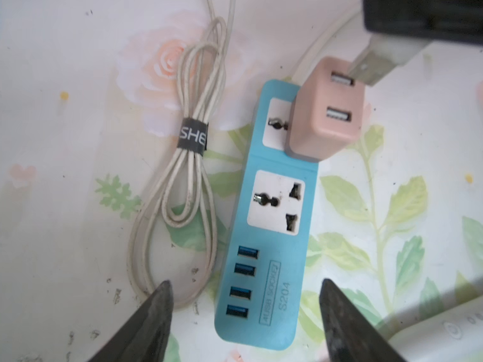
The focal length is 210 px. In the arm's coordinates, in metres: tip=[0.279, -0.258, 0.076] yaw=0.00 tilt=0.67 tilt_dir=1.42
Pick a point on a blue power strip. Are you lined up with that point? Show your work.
Blue power strip: at (261, 285)
Where the gripper would land, going straight down: (242, 273)
Offset right in the image ≈ 0.011 m
Offset up in the image ≈ -0.007 m
Image right, in the arm's axes = (cos(yaw), sin(yaw)) = (cos(0.00), sin(0.00)) = (1.000, 0.000)
Image up, in the arm's axes = (-sin(yaw), cos(yaw)) = (0.000, 1.000)
Move = offset right × image right + offset up × image up = 0.011 × (1.000, 0.000) + (-0.007) × (0.000, 1.000) = (0.011, -0.007) m
New position = tip + move = (0.279, -0.258) + (0.011, -0.007) = (0.290, -0.265) m
Length of the move = √(0.011² + (-0.007)²) = 0.013 m
Lined up (within 0.02 m)? 0.013 < 0.02, so yes
